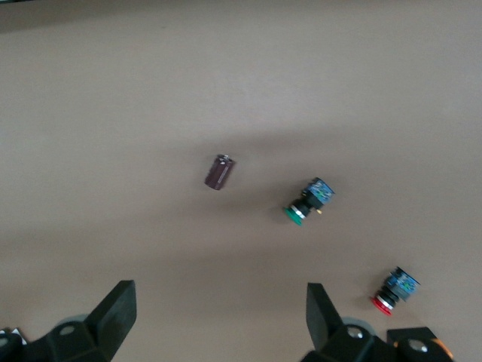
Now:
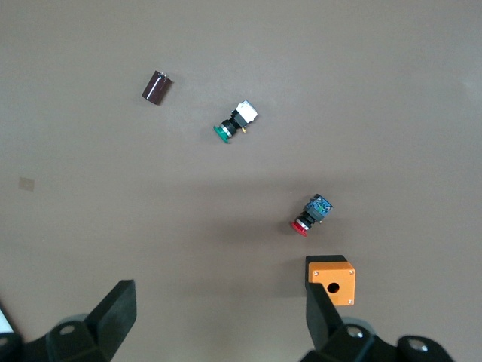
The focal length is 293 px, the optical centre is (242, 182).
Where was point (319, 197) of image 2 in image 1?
[403, 273]
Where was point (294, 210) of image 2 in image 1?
[372, 284]
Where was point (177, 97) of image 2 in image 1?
[240, 179]
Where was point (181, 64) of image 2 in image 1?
[243, 144]
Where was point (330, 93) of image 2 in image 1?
[410, 161]
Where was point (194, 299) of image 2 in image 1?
out of view
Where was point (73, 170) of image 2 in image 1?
[133, 261]
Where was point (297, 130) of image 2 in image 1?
[374, 202]
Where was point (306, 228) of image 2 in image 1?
[389, 307]
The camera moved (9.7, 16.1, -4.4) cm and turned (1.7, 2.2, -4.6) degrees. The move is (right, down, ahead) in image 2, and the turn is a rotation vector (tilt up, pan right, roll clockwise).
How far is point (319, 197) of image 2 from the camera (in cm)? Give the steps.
Match in image 1: (403, 273)
Lens distortion: small
Corrected for the turn = (403, 273) rotated by (-1.7, -2.2, 4.6) degrees = (382, 293)
Disparity in y = 293 - 197 = 96 px
Pixels from centre = 293 - 182 = 111 px
Depth = (focal length * move down - pixels from centre * move ahead) / disparity = (293 * 16.1 - 111 * (-4.4)) / 96 = (4717.3 - (-488.4)) / 96 = 5205.7 / 96 = 54.2 cm
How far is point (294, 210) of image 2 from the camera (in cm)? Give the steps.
Match in image 1: (372, 284)
Lens distortion: small
Corrected for the turn = (372, 284) rotated by (-1.7, -2.2, 4.6) degrees = (351, 302)
Disparity in y = 302 - 210 = 92 px
Pixels from centre = 302 - 182 = 120 px
Depth = (focal length * move down - pixels from centre * move ahead) / disparity = (293 * 16.1 - 120 * (-4.4)) / 92 = (4717.3 - (-528)) / 92 = 5245.3 / 92 = 57.0 cm
